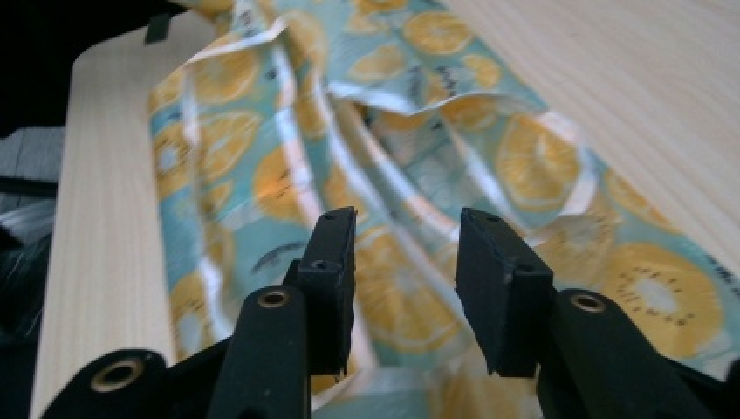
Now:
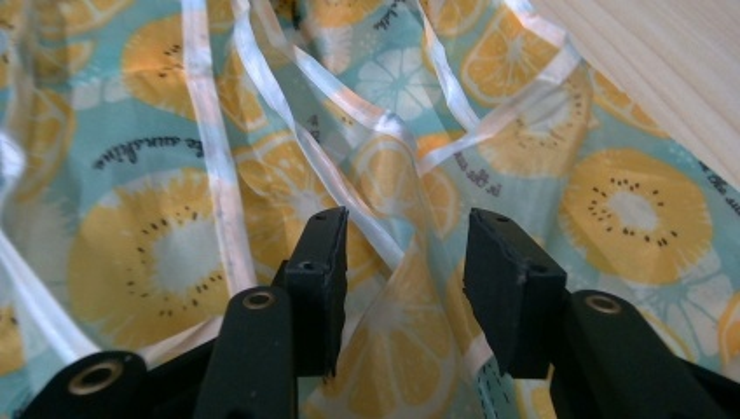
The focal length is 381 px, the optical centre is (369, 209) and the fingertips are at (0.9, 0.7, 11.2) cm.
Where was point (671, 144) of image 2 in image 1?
[683, 239]
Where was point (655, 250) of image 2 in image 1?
[675, 329]
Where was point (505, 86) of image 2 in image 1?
[535, 187]
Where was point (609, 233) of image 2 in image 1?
[636, 312]
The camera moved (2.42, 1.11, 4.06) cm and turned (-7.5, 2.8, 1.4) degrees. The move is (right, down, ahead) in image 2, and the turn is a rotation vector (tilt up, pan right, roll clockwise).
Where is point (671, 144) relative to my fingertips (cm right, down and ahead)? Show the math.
Same point in image 1: (683, 239)
Lens distortion: small
With the camera's turn undone = (683, 239) rotated by (7.5, -2.8, -1.4) degrees = (653, 182)
Shift in y = 182 - 144 = 38 px
Pixels from centre = 182 - 209 = -27 px
Depth = (focal length × move down - pixels from centre × move ahead) / shift = (381 × 1.11 - (-27) × 4.06) / 38 = (422.91 - (-109.62)) / 38 = 532.53 / 38 = 14.0 cm
Right of the camera = (x - centre x) × depth / focal length = (671 - 369) × 14.0 / 381 = 11.1 cm
Down from the camera = (y - centre y) × depth / focal length = (144 - 209) × 14.0 / 381 = -2.4 cm
Offset = (right, down, depth) - fingertips = (11.1, -2.4, 14.0) - (0.9, 0.7, 11.2) = (10.2, -3.1, 2.8) cm
Between the fingers? no
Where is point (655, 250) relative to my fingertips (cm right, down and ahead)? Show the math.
Same point in image 1: (675, 329)
Lens distortion: small
With the camera's turn undone = (675, 329) rotated by (7.5, -2.8, -1.4) degrees = (639, 266)
Shift in x = 639 - 655 = -16 px
Pixels from centre = 639 - 369 = 270 px
Depth = (focal length × move right - pixels from centre × move ahead) / shift = (381 × 2.42 - 270 × 4.06) / (-16) = (922.02 - 1096.2) / (-16) = -174.18 / (-16) = 10.9 cm
Right of the camera = (x - centre x) × depth / focal length = (655 - 369) × 10.9 / 381 = 8.2 cm
Down from the camera = (y - centre y) × depth / focal length = (250 - 209) × 10.9 / 381 = 1.2 cm
Offset = (right, down, depth) - fingertips = (8.2, 1.2, 10.9) - (0.9, 0.7, 11.2) = (7.3, 0.5, -0.3) cm
Between the fingers? no
